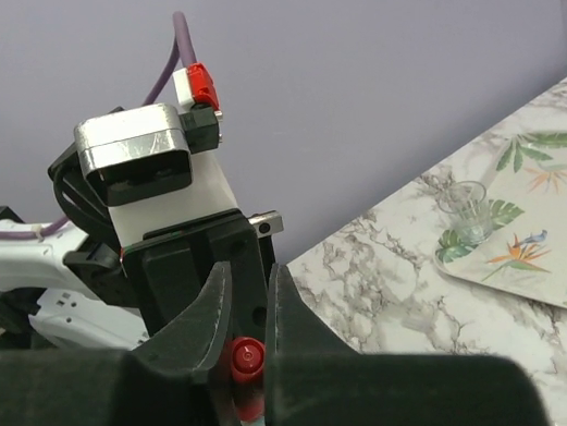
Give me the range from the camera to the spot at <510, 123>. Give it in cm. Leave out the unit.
75.7

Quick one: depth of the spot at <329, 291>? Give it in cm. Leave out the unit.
68.5

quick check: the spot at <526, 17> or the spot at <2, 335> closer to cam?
spot at <526, 17>

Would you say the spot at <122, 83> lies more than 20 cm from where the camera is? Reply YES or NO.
YES

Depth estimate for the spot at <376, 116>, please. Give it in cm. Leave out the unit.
74.8

